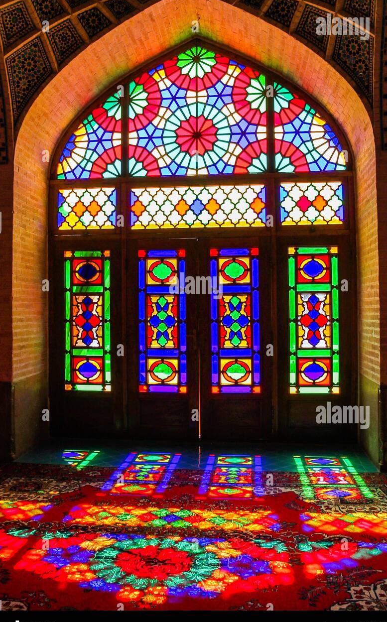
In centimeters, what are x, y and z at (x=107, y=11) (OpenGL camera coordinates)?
(-79, 275, -492)

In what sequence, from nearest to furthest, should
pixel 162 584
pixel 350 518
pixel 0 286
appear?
pixel 162 584, pixel 350 518, pixel 0 286

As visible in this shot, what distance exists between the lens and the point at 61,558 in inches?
122

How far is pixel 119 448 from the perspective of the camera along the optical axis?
543cm

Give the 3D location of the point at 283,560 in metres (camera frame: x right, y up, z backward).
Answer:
(0.51, -1.41, -3.04)

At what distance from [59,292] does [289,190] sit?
2684 mm

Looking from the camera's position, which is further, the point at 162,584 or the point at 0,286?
the point at 0,286

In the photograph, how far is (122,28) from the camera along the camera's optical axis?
504 cm

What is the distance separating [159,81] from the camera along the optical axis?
5794mm

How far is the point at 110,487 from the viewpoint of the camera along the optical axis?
430 cm

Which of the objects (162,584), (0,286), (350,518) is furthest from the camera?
(0,286)

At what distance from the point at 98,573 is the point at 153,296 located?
10.5 feet

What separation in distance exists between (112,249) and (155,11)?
2.33 m

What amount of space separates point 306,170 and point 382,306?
1.76 meters

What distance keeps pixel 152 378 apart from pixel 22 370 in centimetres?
132

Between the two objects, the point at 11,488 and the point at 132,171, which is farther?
the point at 132,171

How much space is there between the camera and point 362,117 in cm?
485

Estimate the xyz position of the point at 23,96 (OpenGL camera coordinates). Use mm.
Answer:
(-1611, 2037, -5081)

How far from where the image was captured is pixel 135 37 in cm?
525

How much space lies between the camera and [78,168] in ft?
19.2

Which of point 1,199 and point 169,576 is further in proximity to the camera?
point 1,199

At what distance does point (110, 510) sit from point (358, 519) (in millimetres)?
1721

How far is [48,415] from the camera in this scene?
18.8 feet
